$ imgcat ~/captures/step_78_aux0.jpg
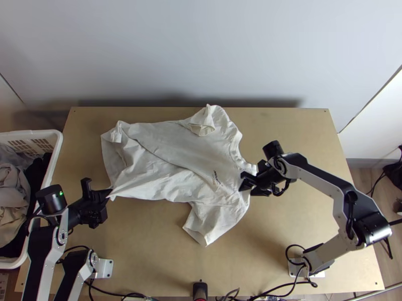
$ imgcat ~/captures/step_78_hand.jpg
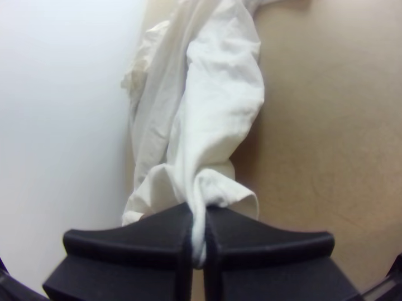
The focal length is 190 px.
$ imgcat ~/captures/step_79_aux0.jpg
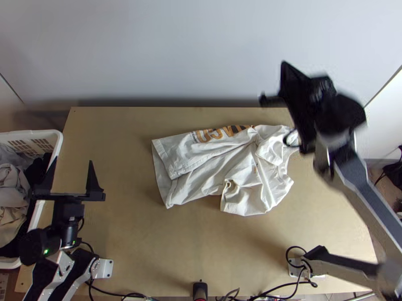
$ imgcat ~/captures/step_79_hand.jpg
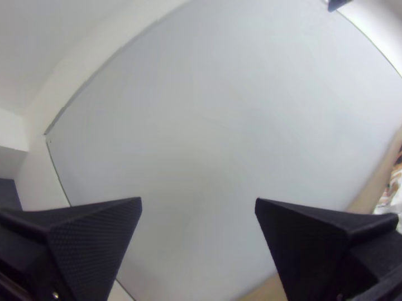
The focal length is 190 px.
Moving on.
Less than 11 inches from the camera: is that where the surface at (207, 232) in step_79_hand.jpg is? no
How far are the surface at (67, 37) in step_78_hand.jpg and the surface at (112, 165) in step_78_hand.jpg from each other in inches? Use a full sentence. The distance of the surface at (67, 37) in step_78_hand.jpg from the surface at (112, 165) in step_78_hand.jpg is about 22.6 inches.
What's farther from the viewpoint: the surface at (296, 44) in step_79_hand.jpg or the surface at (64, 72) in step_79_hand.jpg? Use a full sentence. Checking the surface at (296, 44) in step_79_hand.jpg against the surface at (64, 72) in step_79_hand.jpg, the farther from the camera turns out to be the surface at (64, 72) in step_79_hand.jpg.
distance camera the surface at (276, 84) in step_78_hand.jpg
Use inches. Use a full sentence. As far as I can tell, the surface at (276, 84) in step_78_hand.jpg is 7.8 inches from the camera.
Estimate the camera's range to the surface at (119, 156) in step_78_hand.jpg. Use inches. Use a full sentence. The surface at (119, 156) in step_78_hand.jpg is at a depth of 25.0 inches.
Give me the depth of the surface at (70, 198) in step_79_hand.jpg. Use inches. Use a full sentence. The scene depth at the surface at (70, 198) in step_79_hand.jpg is 31.6 inches.
